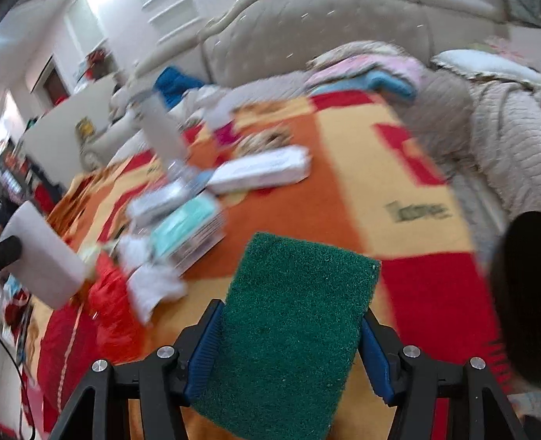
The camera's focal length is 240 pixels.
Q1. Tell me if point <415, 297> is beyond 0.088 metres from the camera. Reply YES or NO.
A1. YES

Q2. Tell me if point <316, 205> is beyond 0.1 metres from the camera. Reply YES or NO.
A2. YES

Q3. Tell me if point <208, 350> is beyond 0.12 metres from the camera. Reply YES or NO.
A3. NO

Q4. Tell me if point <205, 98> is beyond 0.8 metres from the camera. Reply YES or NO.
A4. NO

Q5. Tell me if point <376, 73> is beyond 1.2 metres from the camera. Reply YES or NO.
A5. NO

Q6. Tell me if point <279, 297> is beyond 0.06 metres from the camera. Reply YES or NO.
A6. YES

